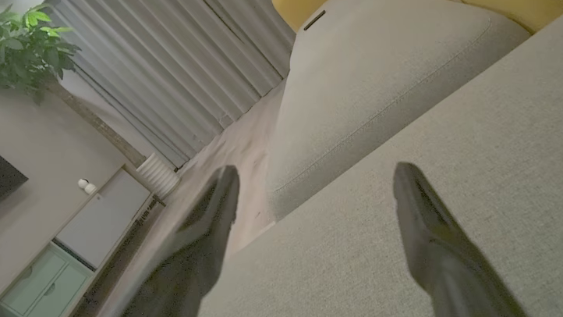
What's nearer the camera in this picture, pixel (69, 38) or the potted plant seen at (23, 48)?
The potted plant seen at (23, 48).
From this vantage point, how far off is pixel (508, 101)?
32.9 centimetres.
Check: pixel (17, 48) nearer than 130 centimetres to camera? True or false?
False.
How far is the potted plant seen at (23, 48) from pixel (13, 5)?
105.1 centimetres.
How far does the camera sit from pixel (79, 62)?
405.6 centimetres.
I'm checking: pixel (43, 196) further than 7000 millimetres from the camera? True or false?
False.
